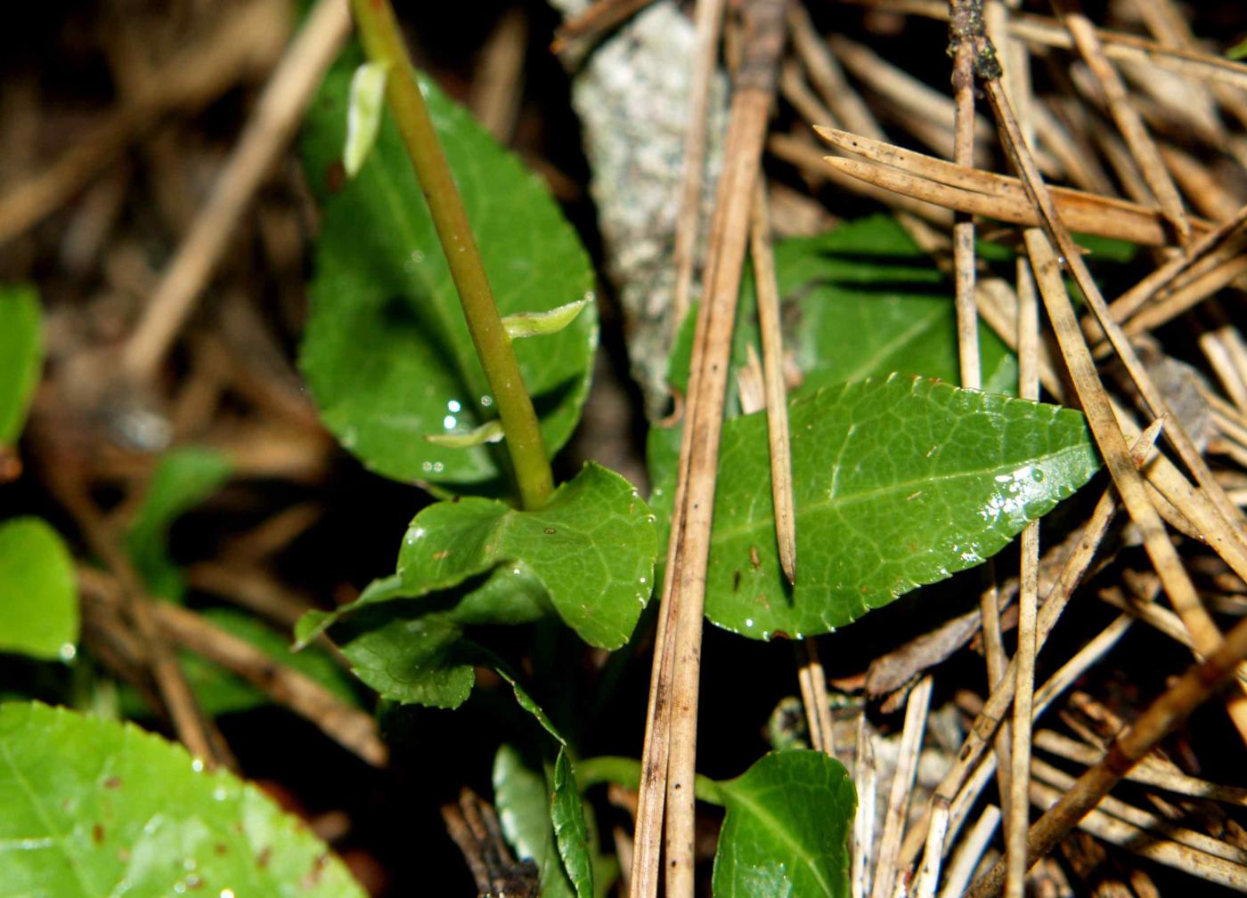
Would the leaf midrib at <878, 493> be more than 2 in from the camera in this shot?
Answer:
Yes
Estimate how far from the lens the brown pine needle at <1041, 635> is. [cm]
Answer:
8.5
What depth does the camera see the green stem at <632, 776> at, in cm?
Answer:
9.2
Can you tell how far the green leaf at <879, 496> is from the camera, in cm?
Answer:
8.6
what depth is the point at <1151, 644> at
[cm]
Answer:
9.2
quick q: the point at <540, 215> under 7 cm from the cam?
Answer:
No
